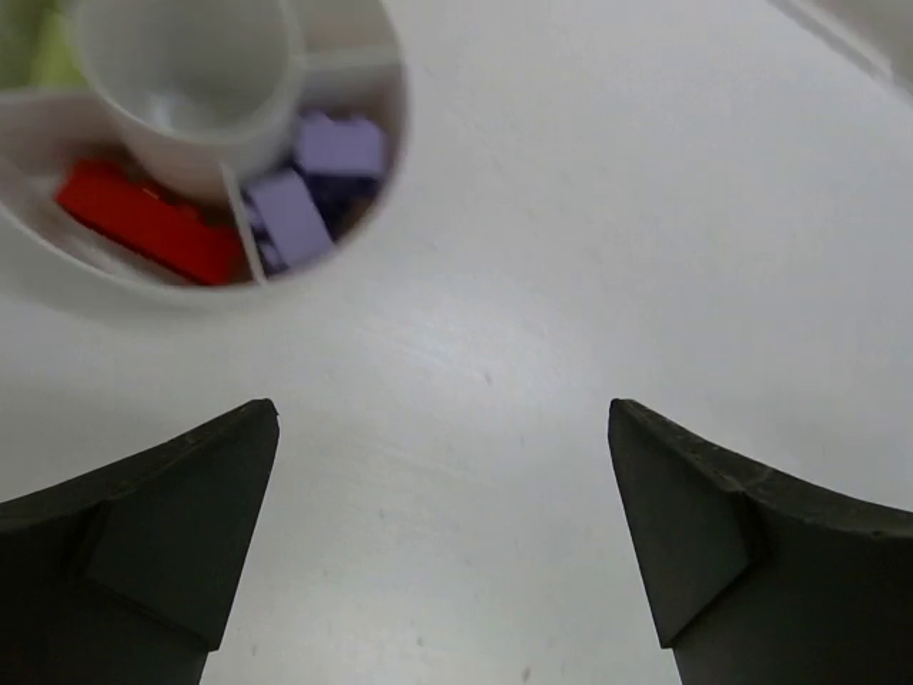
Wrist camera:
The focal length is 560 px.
Would a person facing the camera need to reach to their right to get the white divided cup?
[A] no
[B] yes
Answer: [B]
If this photo were cropped to just its left half, would most of the small red lego at x=119, y=207 survive the crop?
[A] no
[B] yes
Answer: [B]
